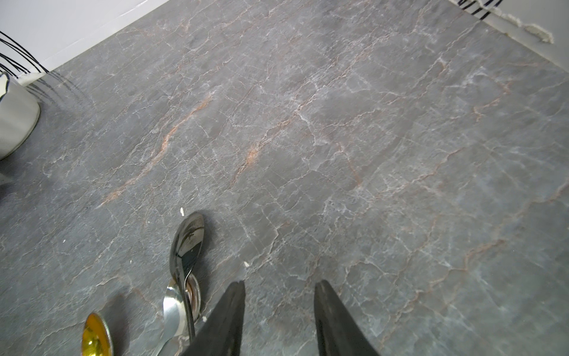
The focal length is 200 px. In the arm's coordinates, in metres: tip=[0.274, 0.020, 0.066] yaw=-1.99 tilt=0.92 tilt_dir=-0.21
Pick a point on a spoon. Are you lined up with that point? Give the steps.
Spoon: at (188, 238)
Spot straight below the gripper: (300, 285)
Offset right in the picture ≈ -0.097 m
Offset up in the picture ≈ 0.033 m
Picture right, in the arm's axes = (cos(yaw), sin(yaw)) = (cos(-1.99), sin(-1.99)) = (-0.407, -0.913)
Picture up, in the arm's axes = (-sin(yaw), cos(yaw)) = (0.913, -0.407)
Move = offset right × picture right + offset up × picture up = -0.097 × (-0.407, -0.913) + 0.033 × (0.913, -0.407) = (0.070, 0.075) m
New position = tip + move = (0.274, 0.020) + (0.070, 0.075) = (0.344, 0.095) m
Distance to move = √(0.070² + 0.075²) = 0.103 m
Lined up (within 0.02 m)? 0.103 ≥ 0.02, so no
